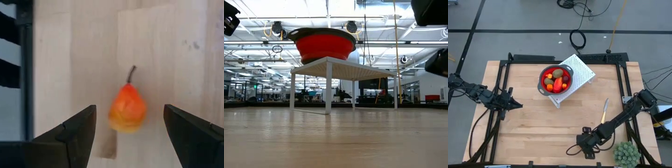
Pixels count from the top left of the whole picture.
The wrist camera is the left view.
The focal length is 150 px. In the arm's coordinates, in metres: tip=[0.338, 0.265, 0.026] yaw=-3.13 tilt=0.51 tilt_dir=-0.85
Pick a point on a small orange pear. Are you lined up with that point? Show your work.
Small orange pear: pixel (127, 108)
Going straight down, the gripper lands at: (129, 110)
Gap right in the image ≈ -0.001 m
Gap up in the image ≈ 0.001 m
Image right, in the arm's axes = (cos(yaw), sin(yaw)) = (cos(-3.13), sin(-3.13)) = (-1.000, -0.012)
Image up, in the arm's axes = (-sin(yaw), cos(yaw)) = (0.012, -1.000)
Move = gap right · image right + gap up · image up = -0.001 · (-1.000, -0.012) + 0.001 · (0.012, -1.000) = (0.001, -0.001) m
Target = tip + move = (0.338, 0.265) + (0.001, -0.001) = (0.339, 0.264) m
Distance to move = √(0.001² + (-0.001)²) = 0.001 m
Lined up (within 0.02 m)? 0.001 < 0.02, so yes
